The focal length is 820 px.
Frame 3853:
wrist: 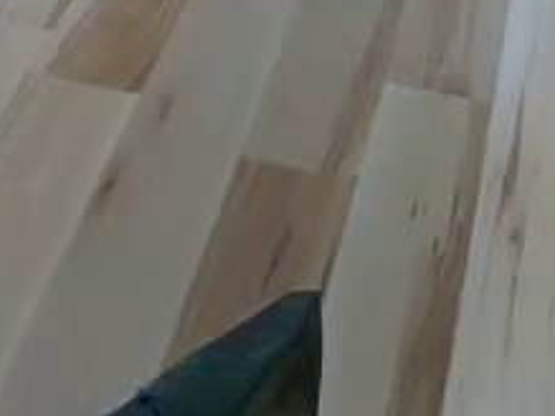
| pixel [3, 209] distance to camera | 30.5 centimeters |
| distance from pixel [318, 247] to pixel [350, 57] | 8.9 centimeters |
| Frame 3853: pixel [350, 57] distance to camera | 33.6 centimeters |
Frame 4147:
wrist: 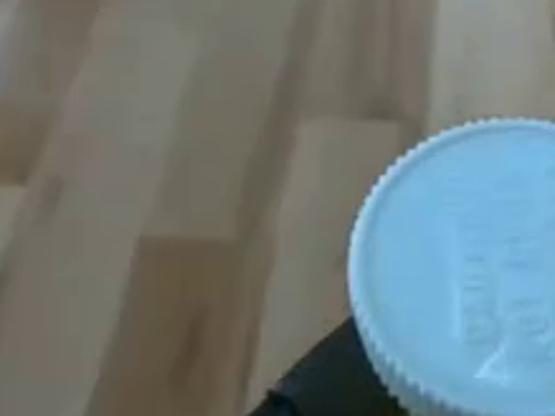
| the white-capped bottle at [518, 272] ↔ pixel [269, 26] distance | 26.9 centimeters |
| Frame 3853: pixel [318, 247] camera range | 29.1 centimeters |
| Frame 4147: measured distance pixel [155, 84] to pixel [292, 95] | 5.2 centimeters |
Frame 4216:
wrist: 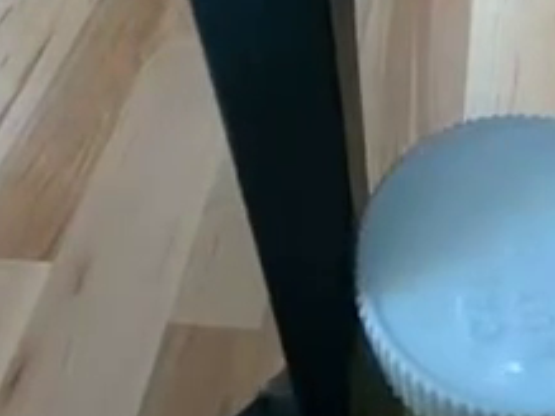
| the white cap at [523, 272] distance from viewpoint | 6.5 centimeters |
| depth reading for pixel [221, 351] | 26.5 centimeters |
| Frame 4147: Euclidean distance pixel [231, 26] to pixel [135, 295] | 11.8 centimeters |
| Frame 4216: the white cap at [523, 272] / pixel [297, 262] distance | 2.0 centimeters |
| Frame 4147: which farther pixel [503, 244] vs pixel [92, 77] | pixel [92, 77] |
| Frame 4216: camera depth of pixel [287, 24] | 6.9 centimeters |
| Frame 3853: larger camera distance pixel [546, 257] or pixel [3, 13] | pixel [3, 13] |
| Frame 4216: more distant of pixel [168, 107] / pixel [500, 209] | pixel [168, 107] |
